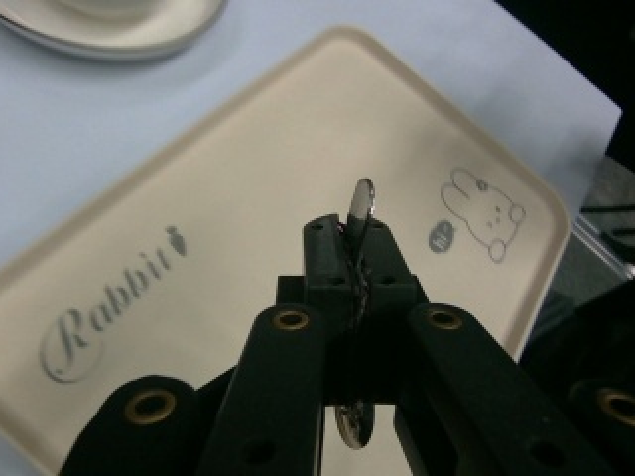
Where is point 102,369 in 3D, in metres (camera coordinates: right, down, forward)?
(-0.111, 0.068, 0.217)

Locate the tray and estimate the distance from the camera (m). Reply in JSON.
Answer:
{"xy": [209, 199], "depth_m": 0.276}

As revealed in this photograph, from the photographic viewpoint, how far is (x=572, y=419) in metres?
0.059

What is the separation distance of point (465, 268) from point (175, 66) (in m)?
0.261

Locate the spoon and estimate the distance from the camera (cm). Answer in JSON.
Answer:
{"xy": [360, 211], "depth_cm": 11.2}

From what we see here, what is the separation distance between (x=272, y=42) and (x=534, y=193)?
0.850 ft

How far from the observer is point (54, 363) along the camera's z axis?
21.1cm

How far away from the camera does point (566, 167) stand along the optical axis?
42.0 cm

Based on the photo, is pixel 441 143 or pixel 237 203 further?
pixel 441 143

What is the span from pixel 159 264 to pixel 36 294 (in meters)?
0.064

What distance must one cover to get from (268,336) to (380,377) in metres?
0.029

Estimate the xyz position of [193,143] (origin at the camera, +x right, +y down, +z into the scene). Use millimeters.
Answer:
(-83, -63, 286)

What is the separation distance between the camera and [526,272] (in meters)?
0.343

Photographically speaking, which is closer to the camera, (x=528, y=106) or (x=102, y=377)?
(x=102, y=377)

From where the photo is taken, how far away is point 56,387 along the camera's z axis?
207 millimetres

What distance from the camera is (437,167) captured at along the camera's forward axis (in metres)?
0.357

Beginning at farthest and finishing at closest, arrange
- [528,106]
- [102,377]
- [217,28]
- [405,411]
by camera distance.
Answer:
[528,106] > [217,28] > [102,377] > [405,411]

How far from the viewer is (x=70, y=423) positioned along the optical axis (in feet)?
0.666

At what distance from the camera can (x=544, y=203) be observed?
38.1cm
